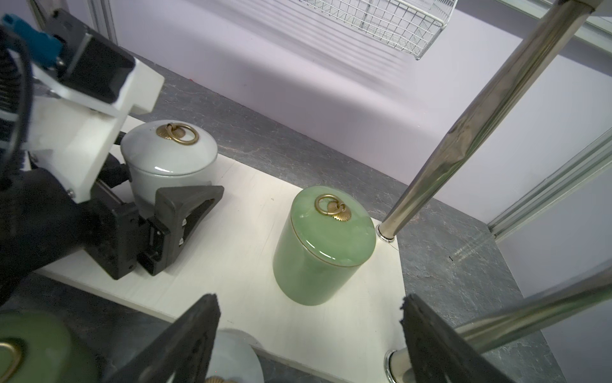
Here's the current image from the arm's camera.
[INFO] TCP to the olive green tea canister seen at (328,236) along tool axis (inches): 2.9
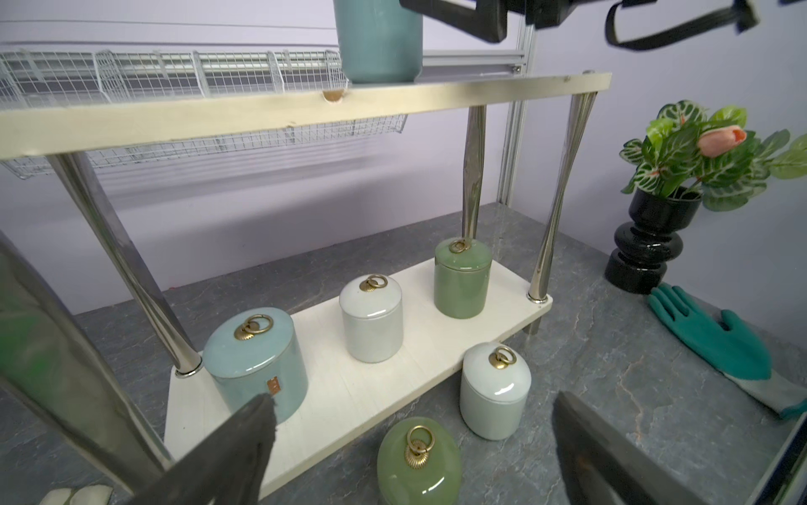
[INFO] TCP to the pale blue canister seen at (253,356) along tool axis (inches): 4.9
